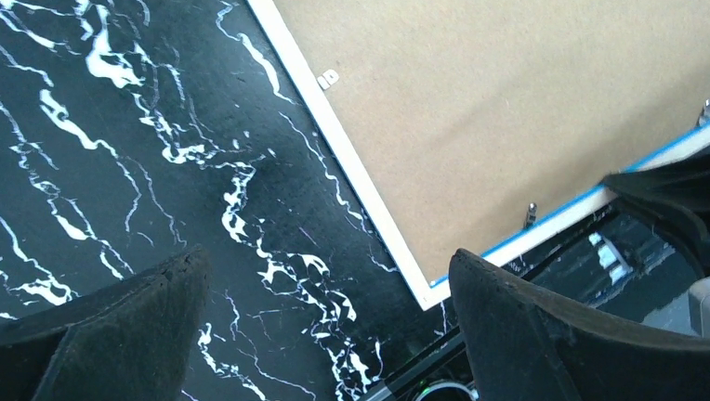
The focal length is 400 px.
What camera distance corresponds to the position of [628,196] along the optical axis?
33.1cm

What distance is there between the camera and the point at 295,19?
29.0 cm

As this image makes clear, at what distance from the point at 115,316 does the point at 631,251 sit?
0.451m

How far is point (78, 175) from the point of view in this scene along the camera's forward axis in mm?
295

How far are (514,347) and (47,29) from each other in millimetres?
346

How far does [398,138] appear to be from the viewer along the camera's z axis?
0.324 metres

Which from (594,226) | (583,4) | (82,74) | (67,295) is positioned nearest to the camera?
(82,74)

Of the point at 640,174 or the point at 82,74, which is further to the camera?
the point at 640,174

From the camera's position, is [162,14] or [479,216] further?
[479,216]

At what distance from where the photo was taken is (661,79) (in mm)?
358

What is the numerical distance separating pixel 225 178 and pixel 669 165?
35.2 centimetres

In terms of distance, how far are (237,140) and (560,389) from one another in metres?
0.281

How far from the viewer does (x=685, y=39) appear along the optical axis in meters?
0.356

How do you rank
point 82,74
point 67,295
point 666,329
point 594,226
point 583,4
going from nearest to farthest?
point 82,74 → point 67,295 → point 583,4 → point 594,226 → point 666,329

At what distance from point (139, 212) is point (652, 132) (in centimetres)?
44.2

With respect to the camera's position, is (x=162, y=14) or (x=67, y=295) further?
(x=67, y=295)

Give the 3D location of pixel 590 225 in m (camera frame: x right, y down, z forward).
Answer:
(0.223, 0.023, 0.389)

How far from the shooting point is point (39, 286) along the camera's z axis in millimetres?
307

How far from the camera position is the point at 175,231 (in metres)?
0.318

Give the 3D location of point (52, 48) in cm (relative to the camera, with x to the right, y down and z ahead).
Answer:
(-21.6, -10.9, 27.4)

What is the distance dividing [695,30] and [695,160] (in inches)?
4.96

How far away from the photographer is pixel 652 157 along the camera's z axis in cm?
36.6

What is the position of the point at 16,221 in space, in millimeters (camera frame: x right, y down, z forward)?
(-262, 16, 294)
